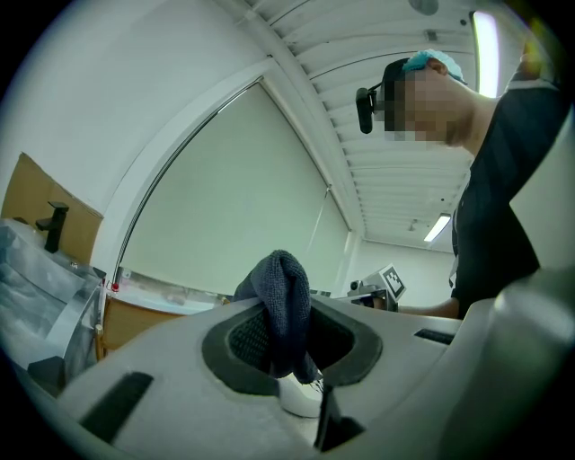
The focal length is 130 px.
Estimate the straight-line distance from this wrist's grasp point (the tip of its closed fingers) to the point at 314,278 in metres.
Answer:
2.198

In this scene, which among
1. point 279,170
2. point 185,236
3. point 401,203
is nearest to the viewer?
point 185,236

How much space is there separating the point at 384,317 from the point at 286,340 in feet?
0.212

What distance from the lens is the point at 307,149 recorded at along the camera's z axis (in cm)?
162.0

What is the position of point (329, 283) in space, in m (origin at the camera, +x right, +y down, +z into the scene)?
(0.903, 1.188, 2.667)

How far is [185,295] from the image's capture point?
103.1cm

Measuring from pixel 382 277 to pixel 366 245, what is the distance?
157.50 inches

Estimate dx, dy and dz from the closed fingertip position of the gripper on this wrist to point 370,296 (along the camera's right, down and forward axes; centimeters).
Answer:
(18.0, 10.3, 14.5)

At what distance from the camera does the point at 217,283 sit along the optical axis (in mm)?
927

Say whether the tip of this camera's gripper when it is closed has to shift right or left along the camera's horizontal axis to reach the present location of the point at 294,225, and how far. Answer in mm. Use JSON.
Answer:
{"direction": "right", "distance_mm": 84}

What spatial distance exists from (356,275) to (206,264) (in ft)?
12.120

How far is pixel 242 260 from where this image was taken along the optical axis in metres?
1.086

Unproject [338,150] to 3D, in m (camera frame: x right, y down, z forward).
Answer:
(0.732, -1.083, 1.701)

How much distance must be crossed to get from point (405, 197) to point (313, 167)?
178.7cm

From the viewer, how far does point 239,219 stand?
40.99 inches

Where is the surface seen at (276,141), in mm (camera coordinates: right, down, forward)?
(-101, -864, 1234)

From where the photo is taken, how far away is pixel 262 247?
124.7 centimetres

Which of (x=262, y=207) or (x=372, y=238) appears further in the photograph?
(x=372, y=238)

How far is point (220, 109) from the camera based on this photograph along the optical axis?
2.558 ft

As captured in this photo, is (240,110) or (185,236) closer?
(185,236)

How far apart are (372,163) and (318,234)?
1.389 meters

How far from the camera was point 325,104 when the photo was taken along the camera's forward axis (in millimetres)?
1285

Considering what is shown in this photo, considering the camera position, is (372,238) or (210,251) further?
(372,238)

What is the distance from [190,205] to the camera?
29.84 inches

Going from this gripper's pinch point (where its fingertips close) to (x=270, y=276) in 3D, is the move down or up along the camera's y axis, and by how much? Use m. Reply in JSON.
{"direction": "up", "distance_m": 0.023}

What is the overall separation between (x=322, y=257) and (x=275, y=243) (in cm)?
118.2

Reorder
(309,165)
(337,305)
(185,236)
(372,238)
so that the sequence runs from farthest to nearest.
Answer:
(372,238), (309,165), (185,236), (337,305)
